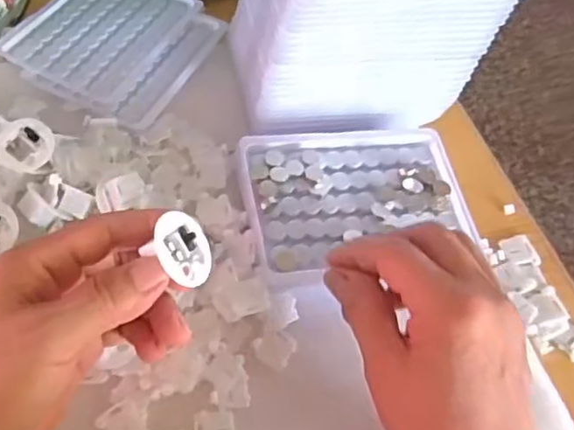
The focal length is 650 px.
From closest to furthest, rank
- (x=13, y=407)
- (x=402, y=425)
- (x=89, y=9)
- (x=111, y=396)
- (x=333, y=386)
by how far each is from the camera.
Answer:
(x=13, y=407) < (x=402, y=425) < (x=111, y=396) < (x=333, y=386) < (x=89, y=9)

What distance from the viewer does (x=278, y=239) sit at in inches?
14.71

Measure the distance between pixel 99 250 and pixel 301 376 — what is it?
13.8 cm

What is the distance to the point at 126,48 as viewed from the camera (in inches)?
16.86

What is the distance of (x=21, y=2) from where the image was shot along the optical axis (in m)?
0.443

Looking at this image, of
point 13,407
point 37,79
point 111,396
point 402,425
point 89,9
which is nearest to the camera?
point 13,407

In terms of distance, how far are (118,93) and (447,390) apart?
263 mm

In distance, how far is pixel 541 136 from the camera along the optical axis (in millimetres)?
1499

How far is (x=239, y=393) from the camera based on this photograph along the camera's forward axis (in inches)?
13.51

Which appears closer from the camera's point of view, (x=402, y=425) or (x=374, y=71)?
(x=402, y=425)

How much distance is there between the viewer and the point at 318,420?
13.81 inches

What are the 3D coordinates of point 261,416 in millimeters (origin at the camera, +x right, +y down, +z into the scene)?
(-16, 103, 343)

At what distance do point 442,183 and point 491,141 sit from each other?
1.177 m

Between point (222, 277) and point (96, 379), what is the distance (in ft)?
0.282

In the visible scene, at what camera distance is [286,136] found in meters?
0.410

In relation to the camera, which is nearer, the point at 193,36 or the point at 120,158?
the point at 120,158

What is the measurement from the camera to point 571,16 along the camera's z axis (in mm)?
1863

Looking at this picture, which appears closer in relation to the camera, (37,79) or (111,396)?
(111,396)

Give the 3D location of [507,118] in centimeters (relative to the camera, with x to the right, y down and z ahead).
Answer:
(47.8, -22.1, 153.9)

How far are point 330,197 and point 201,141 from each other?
9.0 cm

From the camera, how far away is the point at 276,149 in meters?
0.399

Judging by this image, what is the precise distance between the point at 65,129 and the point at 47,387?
0.647ft

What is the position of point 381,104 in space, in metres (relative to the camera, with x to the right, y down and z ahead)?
(0.057, -0.072, 0.425)
